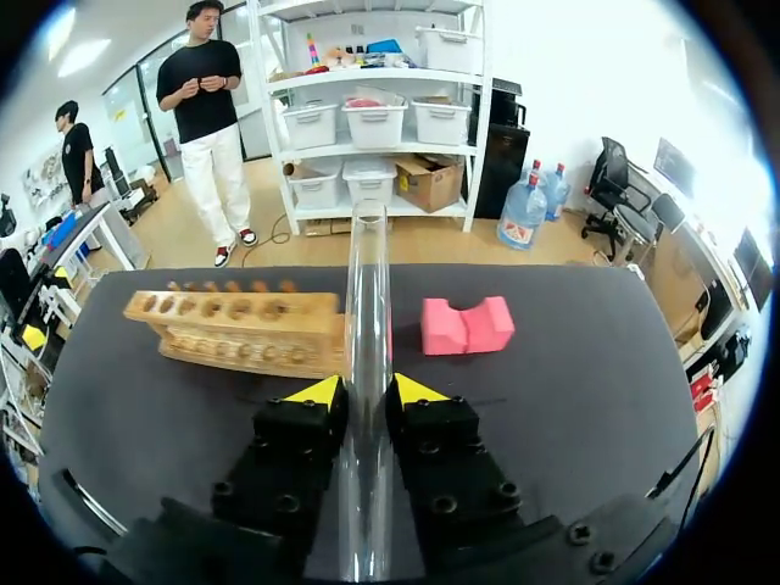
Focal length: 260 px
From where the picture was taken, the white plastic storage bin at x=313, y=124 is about 111.0 centimeters away.
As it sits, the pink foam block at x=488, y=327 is 4.0 centimeters tall.
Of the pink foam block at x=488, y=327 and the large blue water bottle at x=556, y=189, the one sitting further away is the large blue water bottle.
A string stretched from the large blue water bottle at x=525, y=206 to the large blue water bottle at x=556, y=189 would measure 59.1 centimeters.
